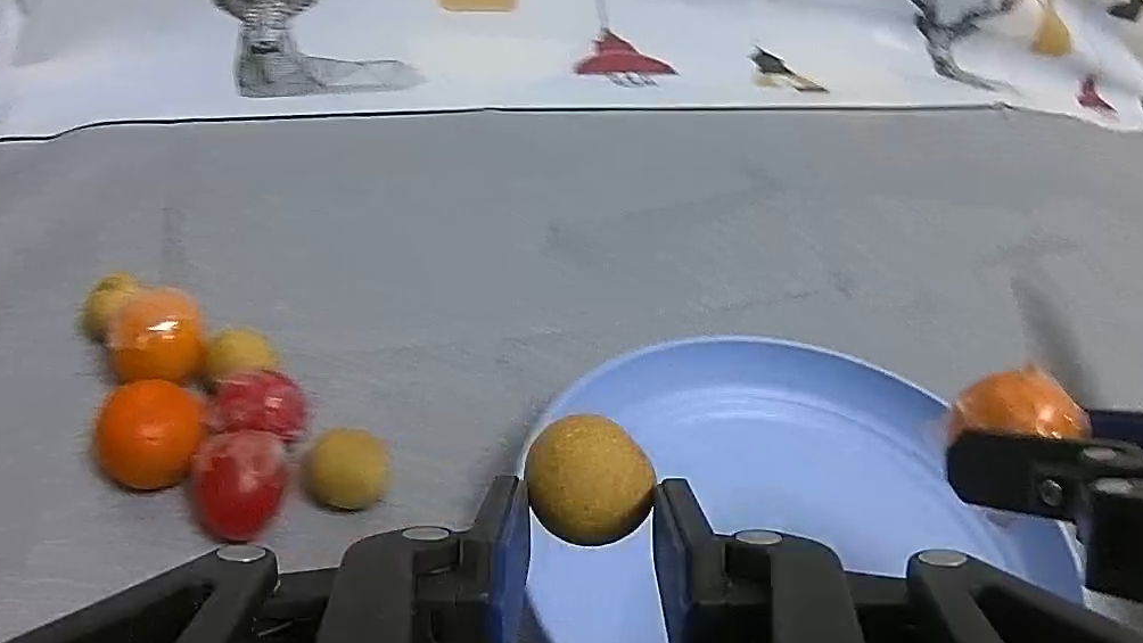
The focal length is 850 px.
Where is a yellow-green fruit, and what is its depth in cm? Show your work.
Position in the image: (592, 480)
Edge pixels: (540, 434), (635, 529)
Apparent size = √((635 − 540)² + (529 − 434)²) = 134 px
Real size ≈ 2.4 cm
Depth = focal length × real size ÷ apparent size = 850 × 2.4 ÷ 134 = 15.2 cm
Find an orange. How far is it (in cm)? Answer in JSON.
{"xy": [149, 429], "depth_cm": 24.0}
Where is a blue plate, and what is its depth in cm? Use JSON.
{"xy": [800, 439], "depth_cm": 32.3}
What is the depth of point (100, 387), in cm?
27.6
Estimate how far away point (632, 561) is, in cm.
26.5
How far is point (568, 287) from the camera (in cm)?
38.9
